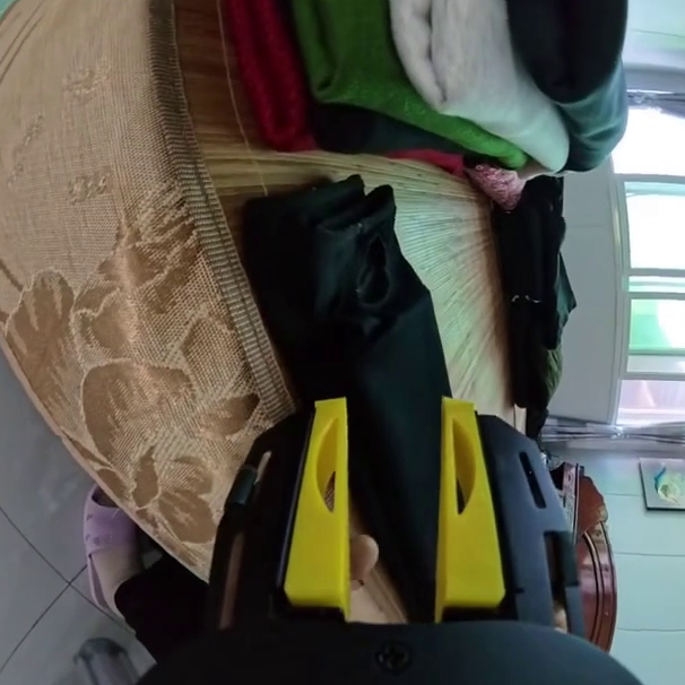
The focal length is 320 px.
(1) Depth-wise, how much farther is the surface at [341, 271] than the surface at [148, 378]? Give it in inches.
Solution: 1.5 inches
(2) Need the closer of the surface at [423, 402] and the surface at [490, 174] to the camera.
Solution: the surface at [423, 402]
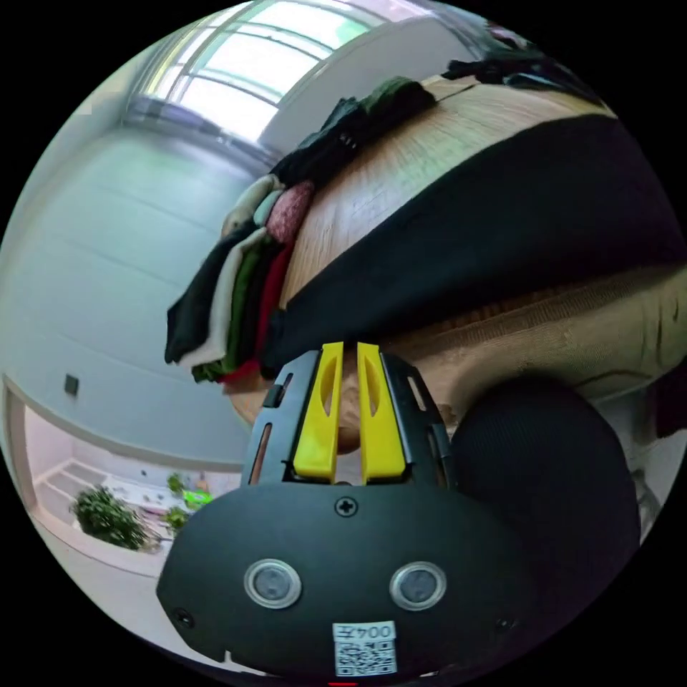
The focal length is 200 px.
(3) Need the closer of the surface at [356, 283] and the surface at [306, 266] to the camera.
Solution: the surface at [356, 283]
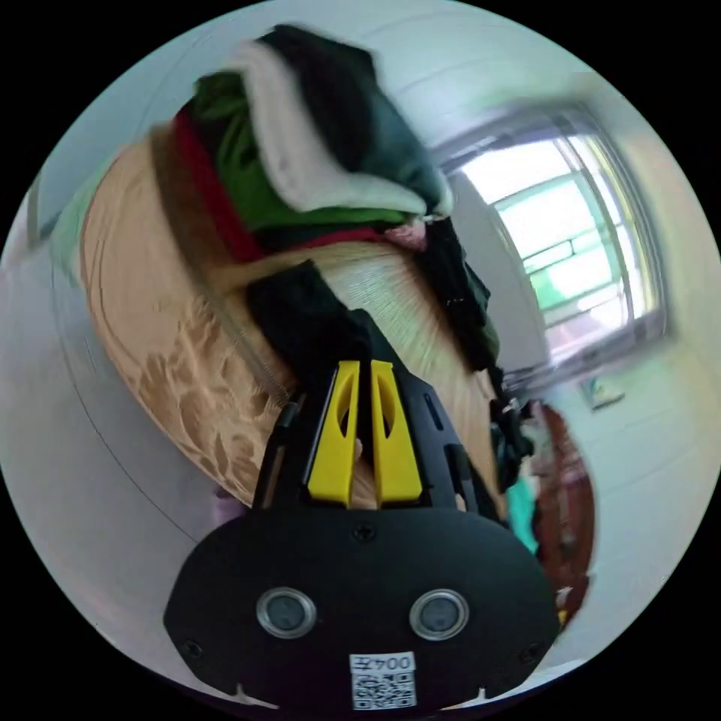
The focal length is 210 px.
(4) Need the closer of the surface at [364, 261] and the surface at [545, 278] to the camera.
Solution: the surface at [364, 261]
